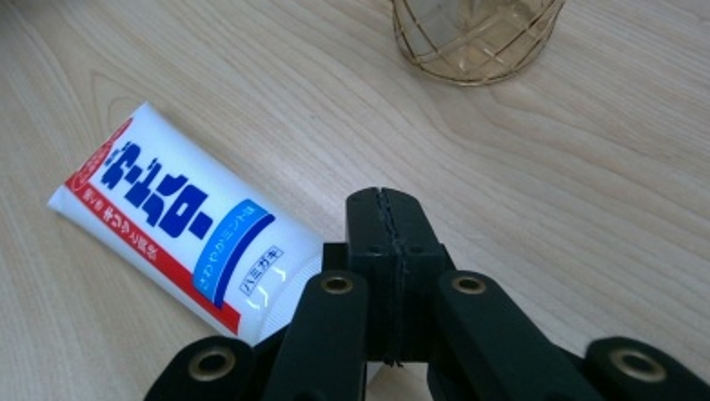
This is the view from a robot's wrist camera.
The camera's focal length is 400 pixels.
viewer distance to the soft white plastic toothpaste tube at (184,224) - 0.135 meters.
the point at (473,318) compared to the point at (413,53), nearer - The point at (473,318).
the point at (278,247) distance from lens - 0.120 meters.
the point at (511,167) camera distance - 0.156 meters.
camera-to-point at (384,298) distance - 0.080 meters.
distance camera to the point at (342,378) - 0.051 meters.
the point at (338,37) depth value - 0.203 meters.
